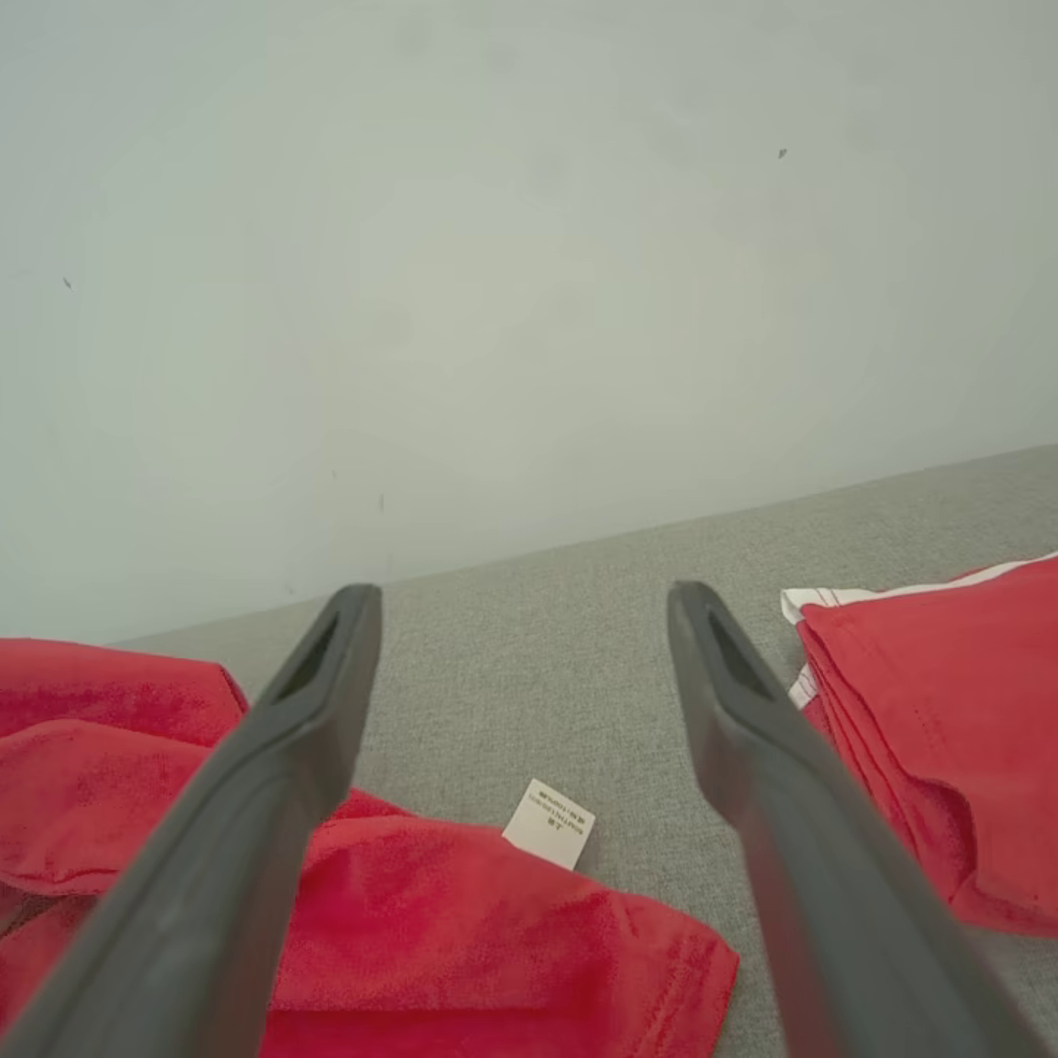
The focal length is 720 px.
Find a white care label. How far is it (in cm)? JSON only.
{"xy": [551, 825], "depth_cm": 25.5}
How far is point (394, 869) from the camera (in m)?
0.214
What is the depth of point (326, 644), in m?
0.093
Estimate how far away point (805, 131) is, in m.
0.508
